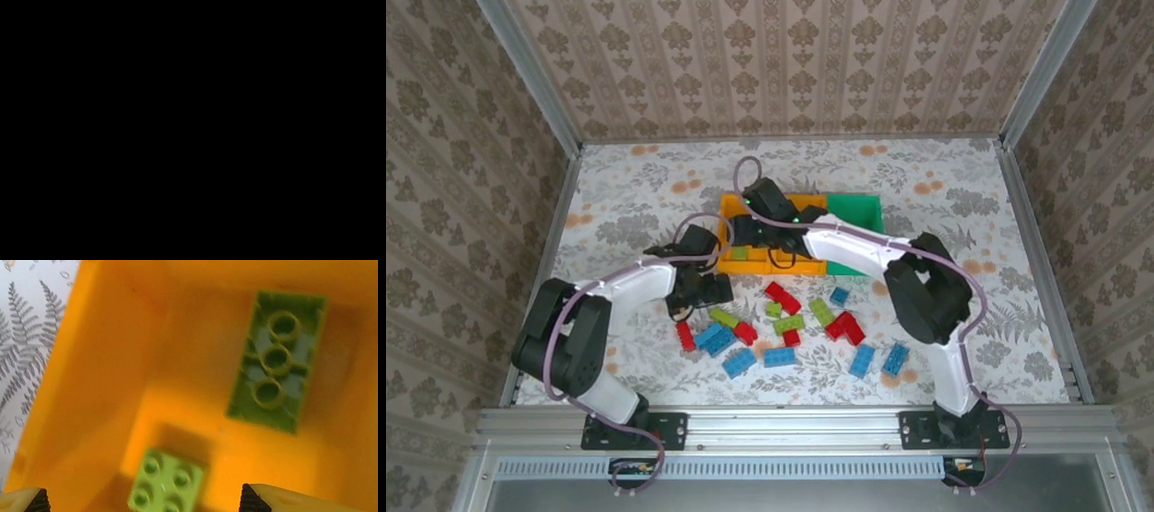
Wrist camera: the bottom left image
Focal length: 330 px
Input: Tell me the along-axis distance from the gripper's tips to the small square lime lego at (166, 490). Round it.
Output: ~5 centimeters
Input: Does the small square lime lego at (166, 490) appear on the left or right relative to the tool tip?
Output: right
